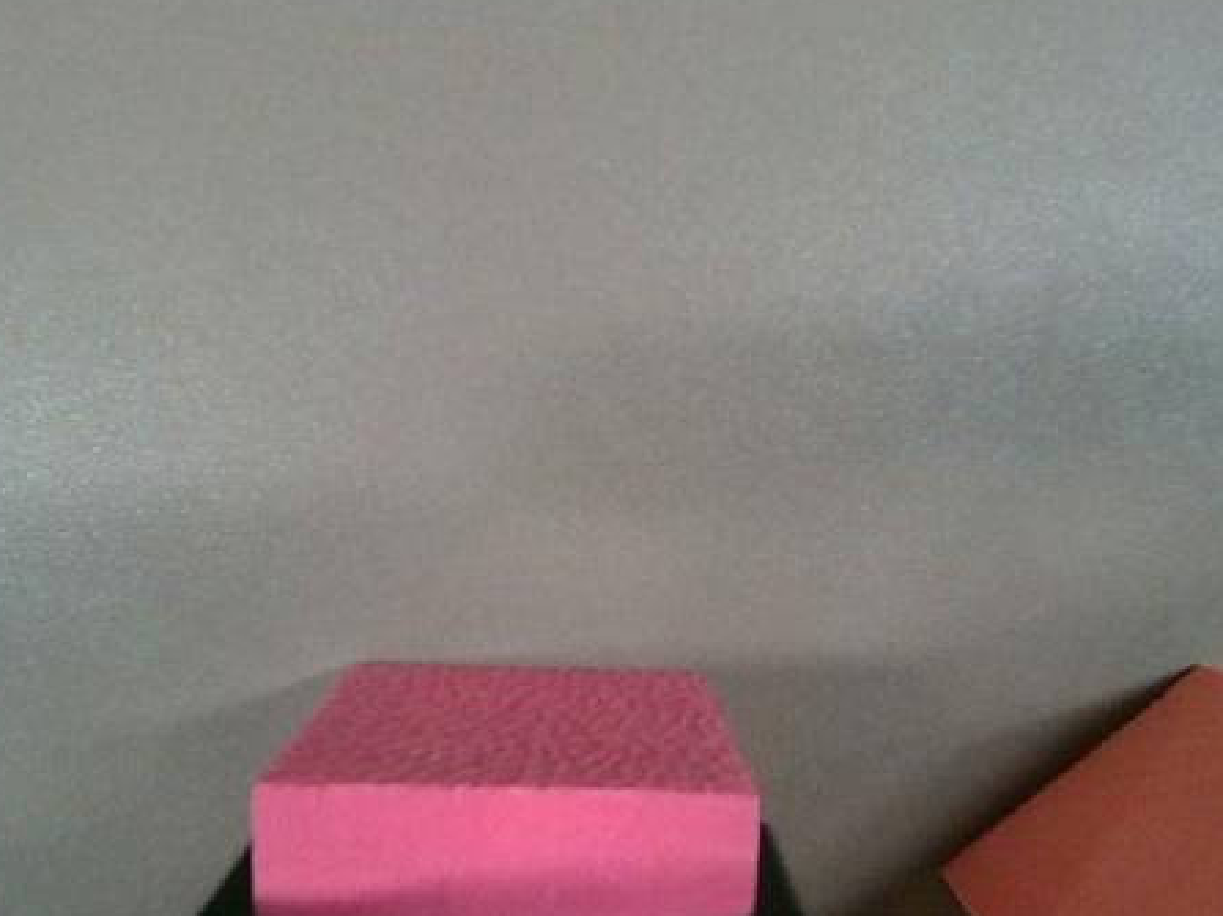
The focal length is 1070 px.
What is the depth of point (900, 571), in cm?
18.2
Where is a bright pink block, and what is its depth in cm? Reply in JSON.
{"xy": [505, 859], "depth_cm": 12.6}
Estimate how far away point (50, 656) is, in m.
0.179
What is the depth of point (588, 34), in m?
0.175
